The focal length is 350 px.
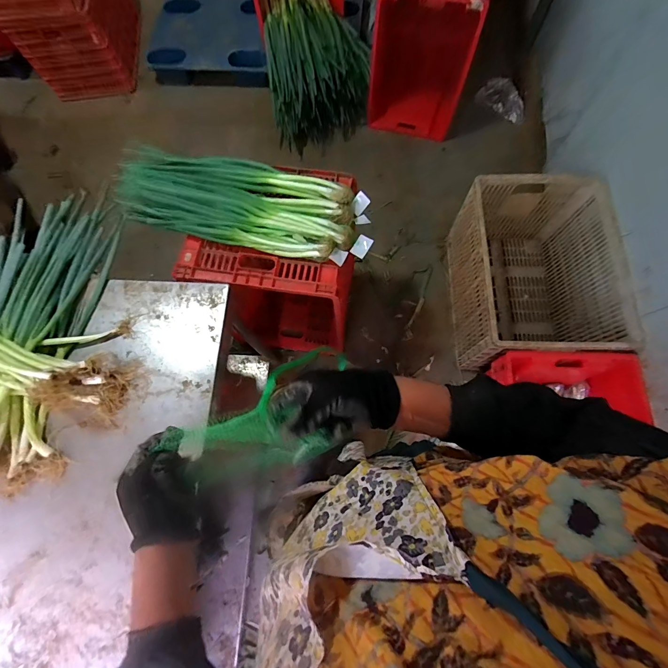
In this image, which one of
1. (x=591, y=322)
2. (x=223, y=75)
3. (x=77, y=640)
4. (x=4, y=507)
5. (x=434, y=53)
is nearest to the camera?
(x=77, y=640)

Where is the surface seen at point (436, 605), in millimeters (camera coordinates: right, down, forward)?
(67, 178, 226)

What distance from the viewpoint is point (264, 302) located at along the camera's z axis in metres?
1.473

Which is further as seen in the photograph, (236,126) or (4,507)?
(236,126)

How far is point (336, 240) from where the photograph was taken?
0.910 meters

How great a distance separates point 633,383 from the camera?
111.7cm

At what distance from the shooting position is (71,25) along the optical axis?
1.638 metres

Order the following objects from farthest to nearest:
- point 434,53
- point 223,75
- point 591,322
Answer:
point 223,75 > point 434,53 > point 591,322

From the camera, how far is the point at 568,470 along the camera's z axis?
235mm

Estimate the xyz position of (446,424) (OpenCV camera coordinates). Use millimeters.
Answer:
(124, 99, 379)

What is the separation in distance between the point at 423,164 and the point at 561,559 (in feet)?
6.637

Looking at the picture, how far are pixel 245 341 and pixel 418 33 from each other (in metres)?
1.471

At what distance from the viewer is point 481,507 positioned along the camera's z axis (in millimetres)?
271

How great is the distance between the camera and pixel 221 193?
935mm

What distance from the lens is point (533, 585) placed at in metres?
0.205

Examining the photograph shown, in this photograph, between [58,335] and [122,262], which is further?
[122,262]

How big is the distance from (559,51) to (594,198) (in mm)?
975

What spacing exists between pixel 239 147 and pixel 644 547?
244.0 cm

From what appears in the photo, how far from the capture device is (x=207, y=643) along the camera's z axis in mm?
1033

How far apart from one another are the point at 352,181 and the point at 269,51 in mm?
1130

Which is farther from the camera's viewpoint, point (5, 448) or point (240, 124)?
point (240, 124)

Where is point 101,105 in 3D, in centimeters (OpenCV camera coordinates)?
(-130.5, -128.2, 194.2)

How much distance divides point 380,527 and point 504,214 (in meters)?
1.505
